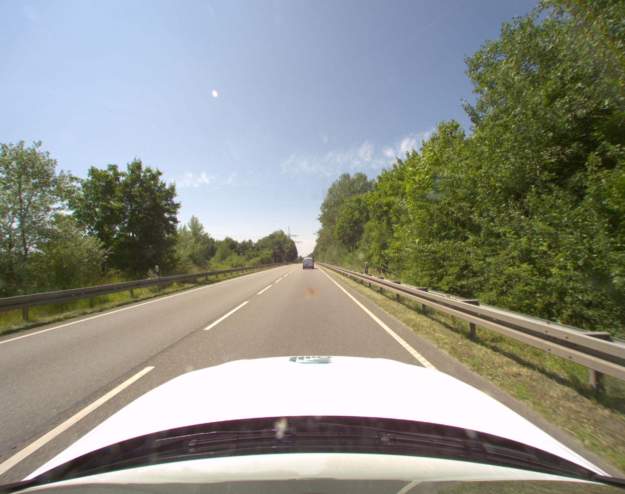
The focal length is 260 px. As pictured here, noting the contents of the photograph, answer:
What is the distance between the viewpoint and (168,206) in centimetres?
2019

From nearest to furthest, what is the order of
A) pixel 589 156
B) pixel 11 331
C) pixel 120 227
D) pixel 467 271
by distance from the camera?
pixel 589 156 < pixel 11 331 < pixel 467 271 < pixel 120 227

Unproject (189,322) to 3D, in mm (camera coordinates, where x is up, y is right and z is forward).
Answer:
(-1867, -3080, 6376)

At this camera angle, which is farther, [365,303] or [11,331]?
[365,303]

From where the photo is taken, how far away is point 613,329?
4.08 meters

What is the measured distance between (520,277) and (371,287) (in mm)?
6547

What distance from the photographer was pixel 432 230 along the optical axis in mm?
8828

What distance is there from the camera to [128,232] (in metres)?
18.6

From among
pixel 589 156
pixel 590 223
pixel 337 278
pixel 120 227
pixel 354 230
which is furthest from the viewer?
pixel 354 230

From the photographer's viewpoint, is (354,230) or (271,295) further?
(354,230)

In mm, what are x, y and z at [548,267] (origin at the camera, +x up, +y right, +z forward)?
(-418, 4839, 5466)

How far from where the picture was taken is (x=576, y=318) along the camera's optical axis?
542cm

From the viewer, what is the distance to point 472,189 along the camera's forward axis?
7994 millimetres

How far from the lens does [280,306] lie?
27.8 feet

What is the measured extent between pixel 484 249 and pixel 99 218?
1984 centimetres

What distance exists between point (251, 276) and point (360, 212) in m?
21.3

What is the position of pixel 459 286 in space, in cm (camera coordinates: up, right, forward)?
(-132, 495, 889)

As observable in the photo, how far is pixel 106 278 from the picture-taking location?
46.3 ft

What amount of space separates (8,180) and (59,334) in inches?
341

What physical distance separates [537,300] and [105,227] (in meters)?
21.0

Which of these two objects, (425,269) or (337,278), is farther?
(337,278)

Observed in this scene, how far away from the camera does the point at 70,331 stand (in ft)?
18.6

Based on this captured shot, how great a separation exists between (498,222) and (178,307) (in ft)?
31.3
